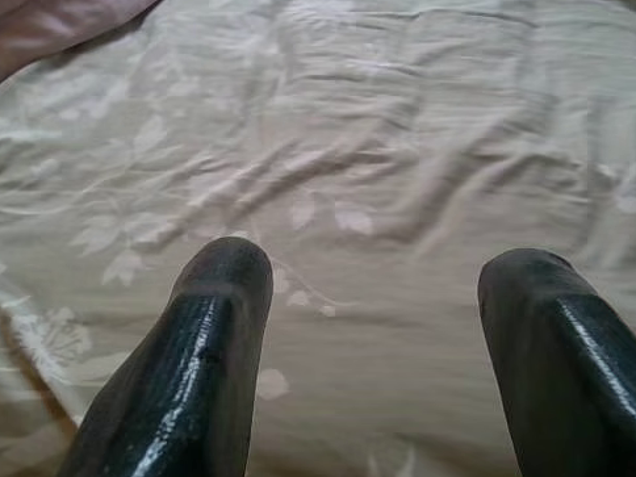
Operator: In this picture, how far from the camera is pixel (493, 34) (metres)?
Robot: Approx. 0.597 meters
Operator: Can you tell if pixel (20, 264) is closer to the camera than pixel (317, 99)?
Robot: Yep
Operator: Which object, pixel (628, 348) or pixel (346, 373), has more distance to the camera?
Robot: Pixel (346, 373)
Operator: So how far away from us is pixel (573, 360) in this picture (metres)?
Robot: Approx. 0.065 meters
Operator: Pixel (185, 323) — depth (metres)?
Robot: Approx. 0.069 meters
